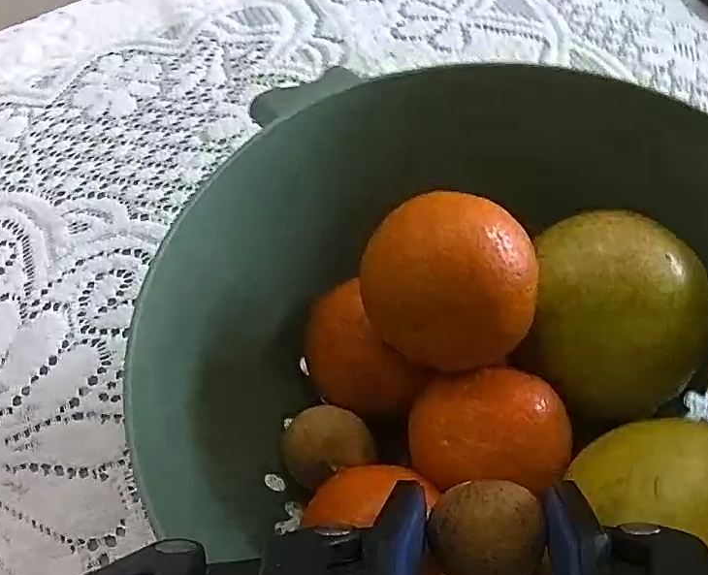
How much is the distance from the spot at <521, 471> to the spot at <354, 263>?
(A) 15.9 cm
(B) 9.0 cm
(B)
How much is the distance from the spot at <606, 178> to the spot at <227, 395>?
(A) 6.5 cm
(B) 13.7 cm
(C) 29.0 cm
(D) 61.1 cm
(B)
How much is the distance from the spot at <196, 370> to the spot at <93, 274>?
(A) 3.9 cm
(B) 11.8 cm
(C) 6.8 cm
(B)
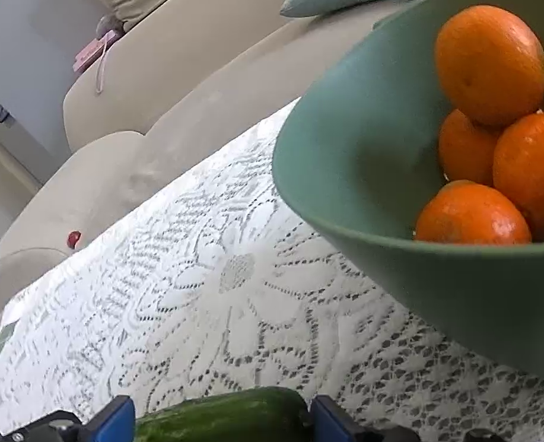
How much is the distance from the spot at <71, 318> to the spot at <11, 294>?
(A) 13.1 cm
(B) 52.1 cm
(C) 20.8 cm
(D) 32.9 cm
(B)
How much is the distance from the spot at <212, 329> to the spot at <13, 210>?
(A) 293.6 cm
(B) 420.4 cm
(A)
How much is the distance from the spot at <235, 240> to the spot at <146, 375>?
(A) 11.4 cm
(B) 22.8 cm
(A)
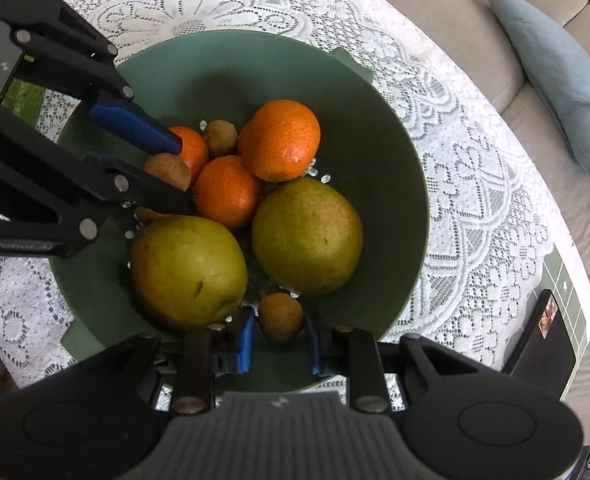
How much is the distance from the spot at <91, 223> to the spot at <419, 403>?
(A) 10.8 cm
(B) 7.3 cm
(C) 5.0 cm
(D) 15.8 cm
(A)
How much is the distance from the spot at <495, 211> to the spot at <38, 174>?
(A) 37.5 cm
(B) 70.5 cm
(A)
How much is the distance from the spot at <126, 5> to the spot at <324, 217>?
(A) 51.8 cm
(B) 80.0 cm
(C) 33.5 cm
(C)
